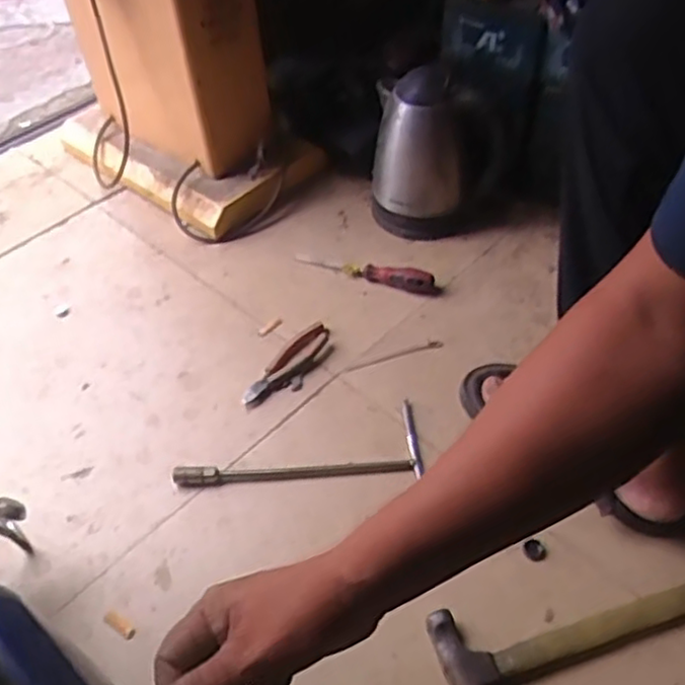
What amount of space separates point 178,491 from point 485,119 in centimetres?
67.4

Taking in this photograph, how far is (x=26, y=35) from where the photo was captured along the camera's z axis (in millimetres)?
2024

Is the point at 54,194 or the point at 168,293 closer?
the point at 168,293

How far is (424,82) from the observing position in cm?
104.2

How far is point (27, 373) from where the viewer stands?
3.221 feet

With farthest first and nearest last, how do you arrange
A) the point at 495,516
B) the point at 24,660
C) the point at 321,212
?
1. the point at 321,212
2. the point at 495,516
3. the point at 24,660

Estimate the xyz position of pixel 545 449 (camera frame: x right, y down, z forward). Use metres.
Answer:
(0.121, 0.064, 0.424)

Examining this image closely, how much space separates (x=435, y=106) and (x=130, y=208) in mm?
554

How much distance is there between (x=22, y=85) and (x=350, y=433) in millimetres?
1337

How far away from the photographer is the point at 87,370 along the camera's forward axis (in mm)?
982

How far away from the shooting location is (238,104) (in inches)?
45.39

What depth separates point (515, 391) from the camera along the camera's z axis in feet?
1.440

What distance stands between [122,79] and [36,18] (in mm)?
1088

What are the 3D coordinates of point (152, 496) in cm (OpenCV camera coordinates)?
(-22.5, 18.2, 84.1)

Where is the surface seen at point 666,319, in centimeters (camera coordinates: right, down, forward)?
(18.3, -1.3, 40.0)

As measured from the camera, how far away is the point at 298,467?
0.858m

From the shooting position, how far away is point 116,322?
3.416 ft

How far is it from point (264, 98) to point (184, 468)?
0.660 metres

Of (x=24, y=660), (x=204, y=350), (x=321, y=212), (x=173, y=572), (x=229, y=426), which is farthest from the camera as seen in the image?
(x=321, y=212)

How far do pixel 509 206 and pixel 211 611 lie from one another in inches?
35.01

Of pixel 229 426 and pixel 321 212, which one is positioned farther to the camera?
pixel 321 212

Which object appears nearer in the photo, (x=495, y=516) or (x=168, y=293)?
(x=495, y=516)

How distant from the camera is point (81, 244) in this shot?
1.178m
